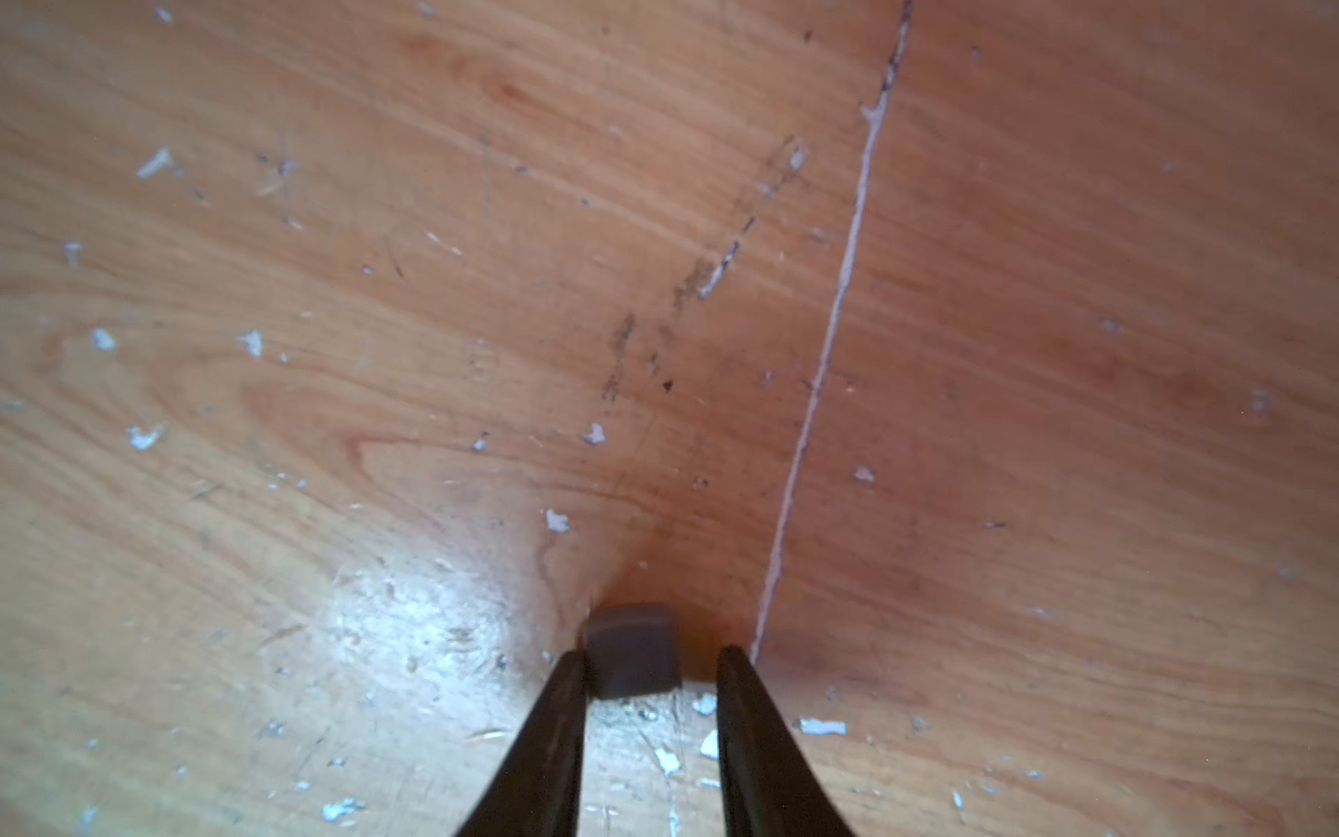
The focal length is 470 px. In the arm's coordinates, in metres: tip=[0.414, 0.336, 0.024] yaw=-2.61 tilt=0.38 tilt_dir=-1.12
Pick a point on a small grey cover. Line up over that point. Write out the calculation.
Small grey cover: pixel (633, 647)
Where the gripper would land: (659, 676)
Error right in the picture ≈ -0.005 m
Error up in the picture ≈ 0.005 m
Picture right, in the arm's axes = (cos(yaw), sin(yaw)) = (cos(-2.61), sin(-2.61)) = (-0.862, -0.507)
Picture up, in the arm's axes = (-sin(yaw), cos(yaw)) = (0.507, -0.862)
Move = error right × picture right + error up × picture up = -0.005 × (-0.862, -0.507) + 0.005 × (0.507, -0.862) = (0.007, -0.002) m
New position = tip + move = (0.414, 0.336) + (0.007, -0.002) = (0.421, 0.334) m
Length of the move = √(0.007² + (-0.002)²) = 0.007 m
Already lined up (within 0.02 m)? 0.007 < 0.02, so yes
